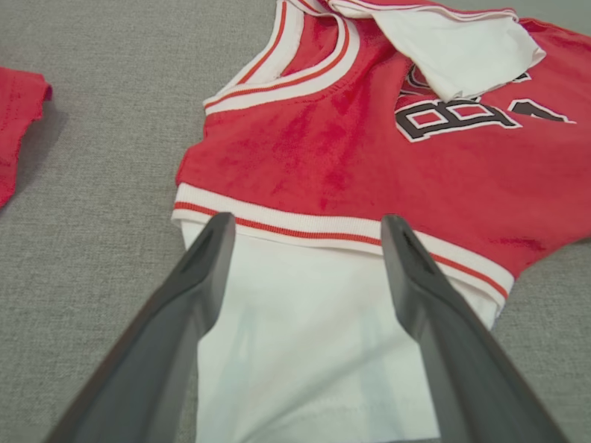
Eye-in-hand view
Query: Range to pixel (345, 180) (centimeters)? Use a full sentence.
Result: Pixel (345, 180) sits 19.6 centimetres from the camera.
Query: Range to pixel (221, 257) (centimeters)? Use a full sentence.
Result: Pixel (221, 257) sits 9.1 centimetres from the camera.
Query: Range to pixel (44, 259) (centimeters)? Use a full sentence.
Result: Pixel (44, 259) sits 16.7 centimetres from the camera.
Query: Range to pixel (388, 138) (centimeters)? Use a full sentence.
Result: Pixel (388, 138) sits 20.4 centimetres from the camera.
Query: Range to pixel (177, 213) (centimeters)? Use a full sentence.
Result: Pixel (177, 213) sits 15.9 centimetres from the camera.
